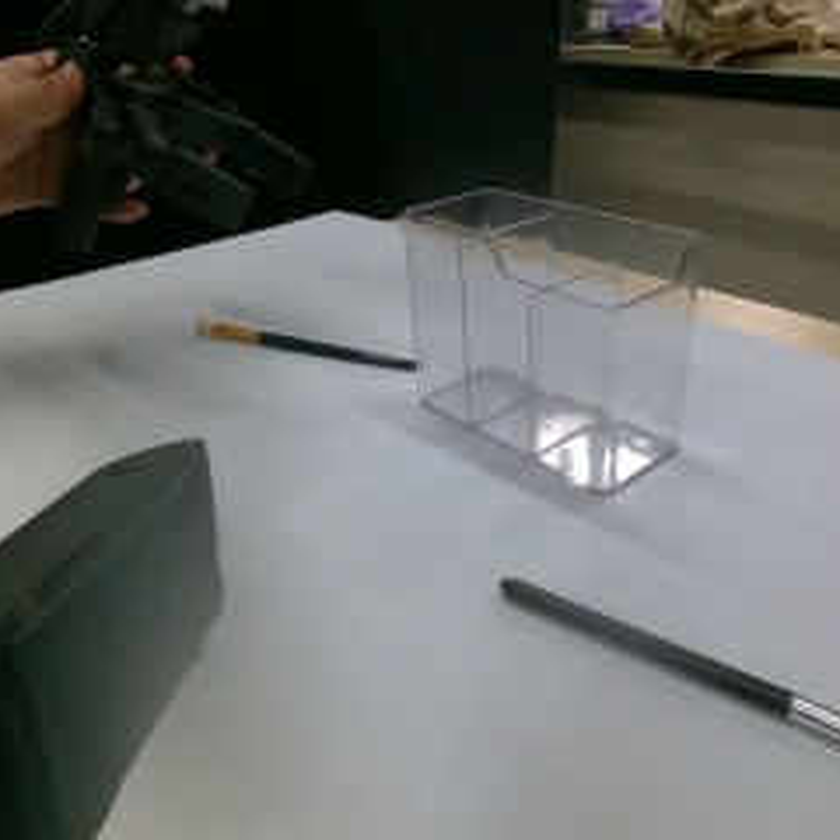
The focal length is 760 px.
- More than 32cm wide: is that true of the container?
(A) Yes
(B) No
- B
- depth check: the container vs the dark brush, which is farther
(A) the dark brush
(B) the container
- B
